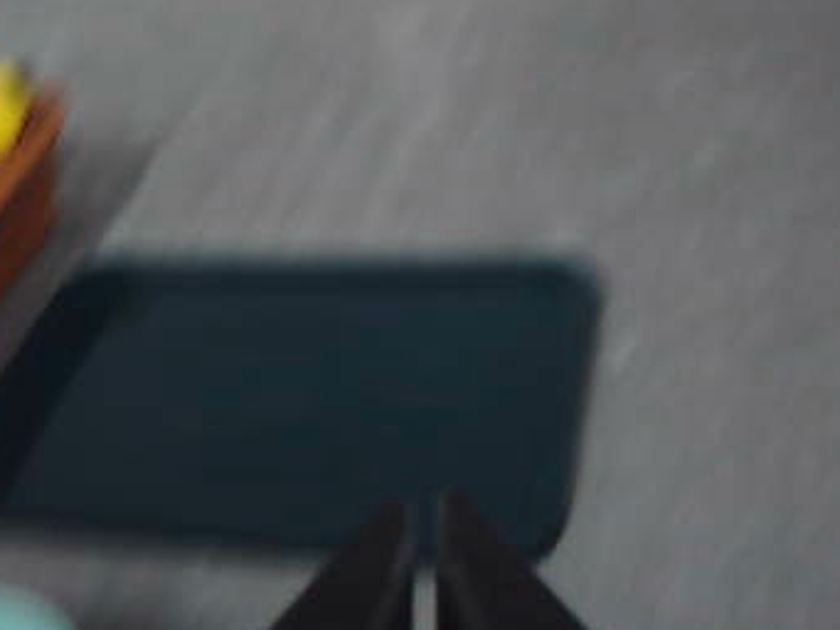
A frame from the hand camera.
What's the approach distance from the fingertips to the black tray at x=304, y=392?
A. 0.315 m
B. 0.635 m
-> A. 0.315 m
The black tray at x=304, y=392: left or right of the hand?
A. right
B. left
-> B. left
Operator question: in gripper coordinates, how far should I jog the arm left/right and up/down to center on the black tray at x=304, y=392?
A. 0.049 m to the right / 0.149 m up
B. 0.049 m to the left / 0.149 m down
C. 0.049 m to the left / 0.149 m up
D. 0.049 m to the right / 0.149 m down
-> B. 0.049 m to the left / 0.149 m down
